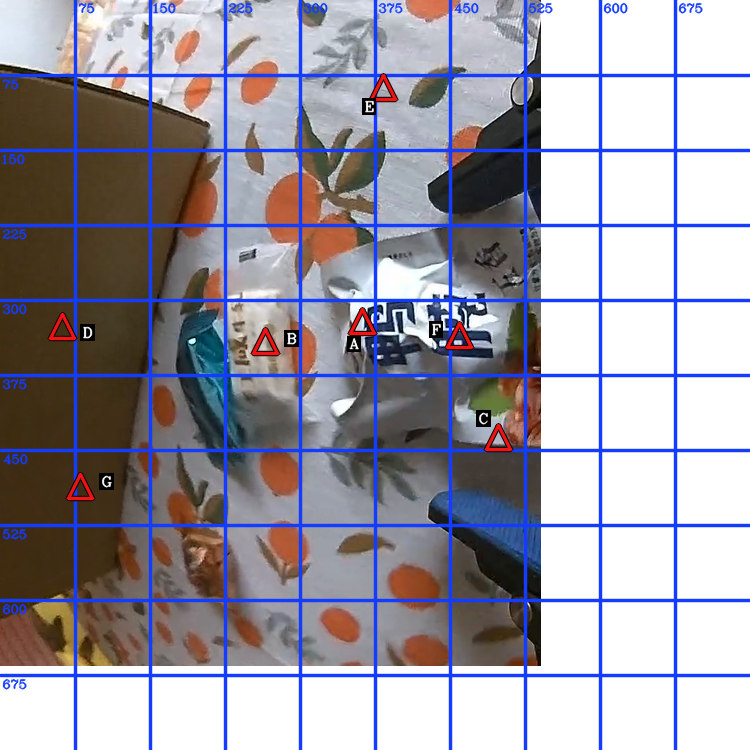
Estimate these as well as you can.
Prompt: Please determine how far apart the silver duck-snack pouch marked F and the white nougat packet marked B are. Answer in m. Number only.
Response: 0.07

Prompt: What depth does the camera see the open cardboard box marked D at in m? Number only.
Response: 0.17

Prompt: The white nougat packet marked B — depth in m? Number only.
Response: 0.14

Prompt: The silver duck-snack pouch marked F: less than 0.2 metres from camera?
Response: Yes.

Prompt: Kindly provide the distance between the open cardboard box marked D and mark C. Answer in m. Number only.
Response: 0.16

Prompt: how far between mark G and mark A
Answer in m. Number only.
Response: 0.19

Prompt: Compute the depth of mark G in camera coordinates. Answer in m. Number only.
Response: 0.21

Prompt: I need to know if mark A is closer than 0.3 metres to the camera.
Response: Yes.

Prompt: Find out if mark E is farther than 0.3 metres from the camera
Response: No.

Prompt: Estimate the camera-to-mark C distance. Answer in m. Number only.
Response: 0.09

